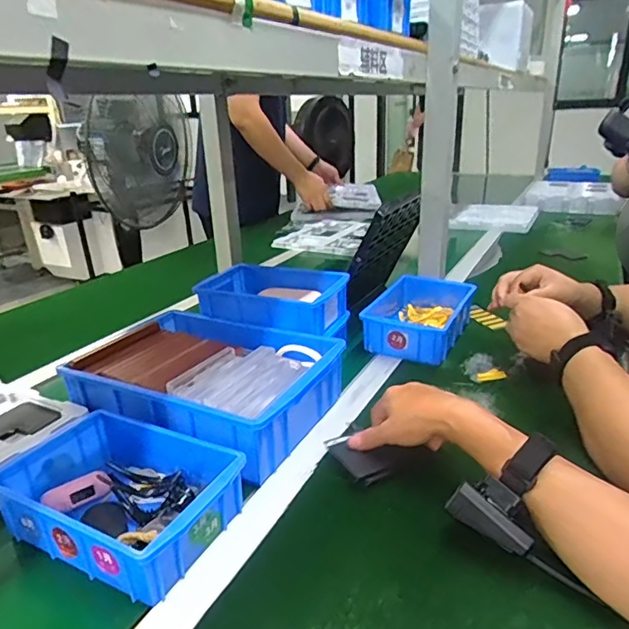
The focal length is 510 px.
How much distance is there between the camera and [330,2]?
548mm

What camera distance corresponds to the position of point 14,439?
0.553m

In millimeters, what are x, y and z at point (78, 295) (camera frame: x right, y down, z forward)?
(-482, -37, 1059)

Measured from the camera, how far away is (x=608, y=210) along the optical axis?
2215mm

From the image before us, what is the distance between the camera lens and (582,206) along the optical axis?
2264 millimetres

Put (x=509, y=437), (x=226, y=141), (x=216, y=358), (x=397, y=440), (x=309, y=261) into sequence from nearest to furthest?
(x=509, y=437) < (x=397, y=440) < (x=216, y=358) < (x=226, y=141) < (x=309, y=261)

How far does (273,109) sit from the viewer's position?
158.1cm

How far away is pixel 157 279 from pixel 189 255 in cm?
8.6

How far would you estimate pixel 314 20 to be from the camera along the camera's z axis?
0.476m

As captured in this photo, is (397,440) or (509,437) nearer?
(509,437)

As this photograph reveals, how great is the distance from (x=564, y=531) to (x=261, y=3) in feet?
1.538

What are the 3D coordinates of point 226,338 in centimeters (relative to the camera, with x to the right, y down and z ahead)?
(-12.8, 3.6, 74.8)

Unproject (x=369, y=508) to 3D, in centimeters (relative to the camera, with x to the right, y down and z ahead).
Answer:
(5.4, 18.9, 49.3)

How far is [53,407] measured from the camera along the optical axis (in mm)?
612

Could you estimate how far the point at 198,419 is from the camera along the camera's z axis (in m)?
0.527

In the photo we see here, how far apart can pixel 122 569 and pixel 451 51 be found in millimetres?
763

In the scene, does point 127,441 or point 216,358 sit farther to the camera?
point 216,358

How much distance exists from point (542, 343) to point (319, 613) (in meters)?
0.420

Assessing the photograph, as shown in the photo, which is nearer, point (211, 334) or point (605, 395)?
point (605, 395)

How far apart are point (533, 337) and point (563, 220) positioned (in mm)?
1628

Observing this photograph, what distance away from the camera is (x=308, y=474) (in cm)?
54.4

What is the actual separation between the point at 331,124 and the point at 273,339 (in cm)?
161.3

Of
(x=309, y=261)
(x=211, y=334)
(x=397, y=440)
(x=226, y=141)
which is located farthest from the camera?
(x=309, y=261)
